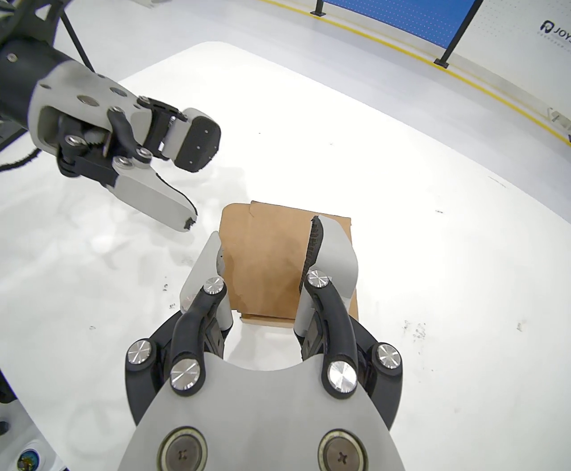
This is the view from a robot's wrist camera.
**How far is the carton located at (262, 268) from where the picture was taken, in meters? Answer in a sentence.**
The carton located at (262, 268) has a depth from the camera of 0.136 meters.

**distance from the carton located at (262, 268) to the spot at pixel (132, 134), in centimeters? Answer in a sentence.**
Taking depth into account, the carton located at (262, 268) and the spot at pixel (132, 134) are 11.3 centimeters apart.

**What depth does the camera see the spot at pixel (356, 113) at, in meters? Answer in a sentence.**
From where the picture was taken, the spot at pixel (356, 113) is about 0.359 meters away.

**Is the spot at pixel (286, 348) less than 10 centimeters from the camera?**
no

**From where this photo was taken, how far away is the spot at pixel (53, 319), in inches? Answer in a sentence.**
From where the picture was taken, the spot at pixel (53, 319) is about 8.2 inches away.

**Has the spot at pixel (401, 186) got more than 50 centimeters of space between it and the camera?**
no

